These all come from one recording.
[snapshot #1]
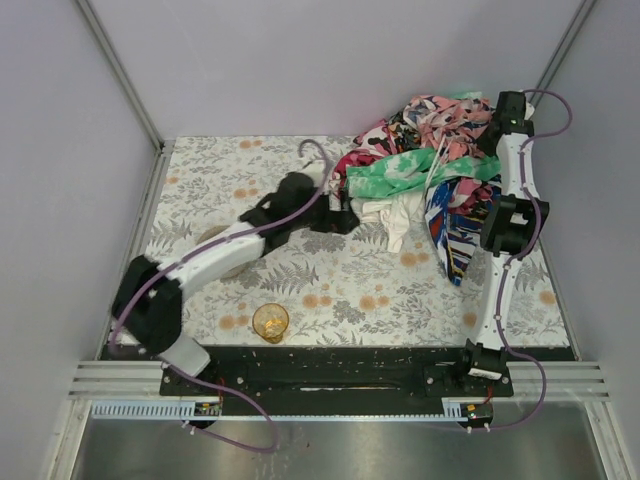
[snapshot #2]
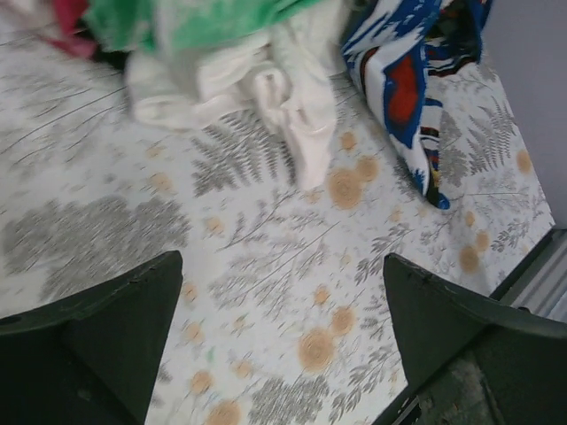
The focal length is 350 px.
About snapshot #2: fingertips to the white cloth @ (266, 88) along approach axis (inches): 7.8
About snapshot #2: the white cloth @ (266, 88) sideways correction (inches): left: 0.6
